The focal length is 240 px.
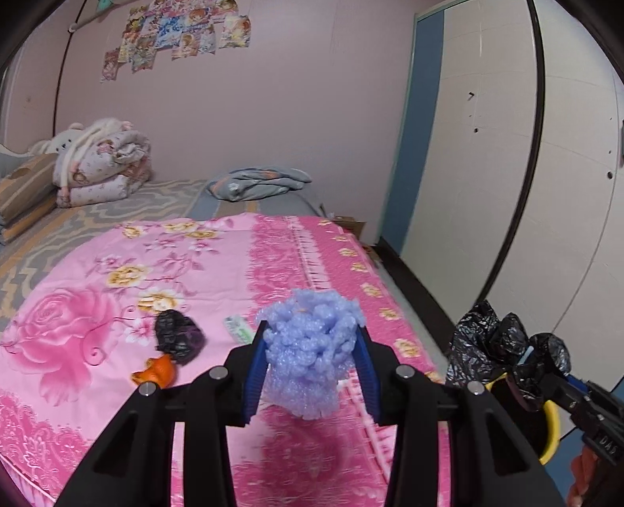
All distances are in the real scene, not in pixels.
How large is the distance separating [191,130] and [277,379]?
177.5cm

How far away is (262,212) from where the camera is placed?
102.7 cm

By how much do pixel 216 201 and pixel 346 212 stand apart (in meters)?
1.033

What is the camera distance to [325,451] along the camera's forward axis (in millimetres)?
206

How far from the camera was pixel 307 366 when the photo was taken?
3.52 inches

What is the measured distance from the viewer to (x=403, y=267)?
1.579 metres

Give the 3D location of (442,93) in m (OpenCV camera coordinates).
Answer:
(0.772, -0.965, 1.065)

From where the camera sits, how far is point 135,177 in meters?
1.188

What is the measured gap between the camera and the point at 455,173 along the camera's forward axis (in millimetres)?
1065

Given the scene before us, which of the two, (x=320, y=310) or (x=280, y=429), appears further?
(x=280, y=429)

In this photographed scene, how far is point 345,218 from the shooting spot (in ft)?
5.600

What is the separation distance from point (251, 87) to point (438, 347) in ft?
6.445

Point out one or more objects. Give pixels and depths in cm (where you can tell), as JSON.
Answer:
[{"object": "bed", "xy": [111, 250], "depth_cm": 51.2}, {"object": "lilac foam wad", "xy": [312, 353], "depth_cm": 9.0}, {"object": "pink wall", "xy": [291, 95], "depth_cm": 138.2}, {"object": "grey patterned sheet", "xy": [159, 194], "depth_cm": 118.9}, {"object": "pink rose-patterned bedspread", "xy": [92, 321]}, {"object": "rumpled grey blanket", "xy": [258, 182], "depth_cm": 119.4}]

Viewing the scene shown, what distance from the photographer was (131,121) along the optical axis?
1.221m

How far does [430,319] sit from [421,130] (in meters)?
1.184

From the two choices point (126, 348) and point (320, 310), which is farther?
point (126, 348)

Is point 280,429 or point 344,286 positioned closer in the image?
point 280,429

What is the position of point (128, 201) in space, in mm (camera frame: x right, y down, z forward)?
(-1023, -307, 1054)
